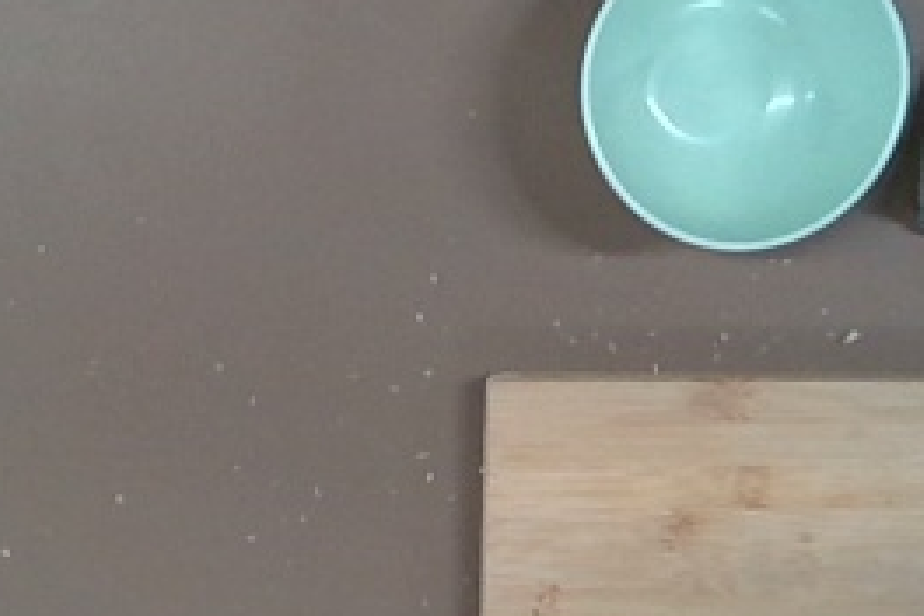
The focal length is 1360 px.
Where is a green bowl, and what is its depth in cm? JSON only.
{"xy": [743, 61], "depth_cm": 52.4}
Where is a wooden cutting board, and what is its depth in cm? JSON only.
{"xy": [761, 589], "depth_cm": 56.4}
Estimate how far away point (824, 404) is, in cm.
55.0
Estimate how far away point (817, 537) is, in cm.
56.0
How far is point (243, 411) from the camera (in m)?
0.566
